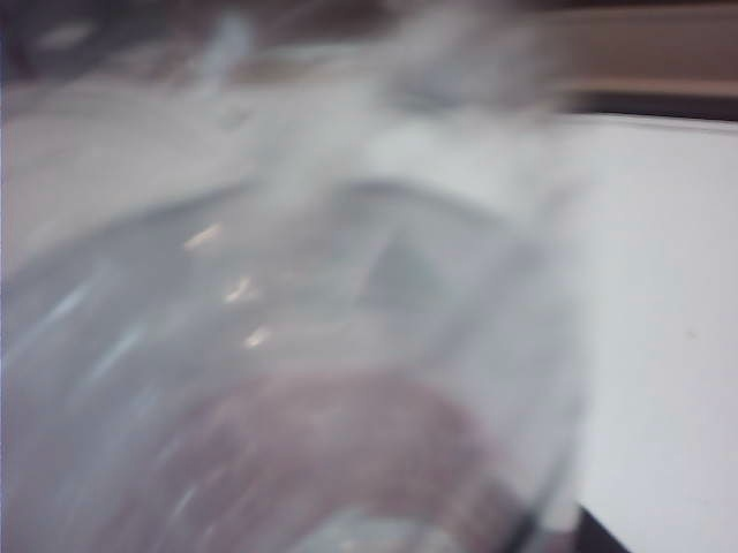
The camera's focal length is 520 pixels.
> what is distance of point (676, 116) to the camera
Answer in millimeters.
398 mm
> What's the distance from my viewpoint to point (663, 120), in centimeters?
39.7 cm
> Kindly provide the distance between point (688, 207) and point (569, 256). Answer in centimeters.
8.1 cm
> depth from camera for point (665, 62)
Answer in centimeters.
42.7 cm
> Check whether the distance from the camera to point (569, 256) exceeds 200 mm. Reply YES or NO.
YES
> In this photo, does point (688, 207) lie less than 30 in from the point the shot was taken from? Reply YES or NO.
YES
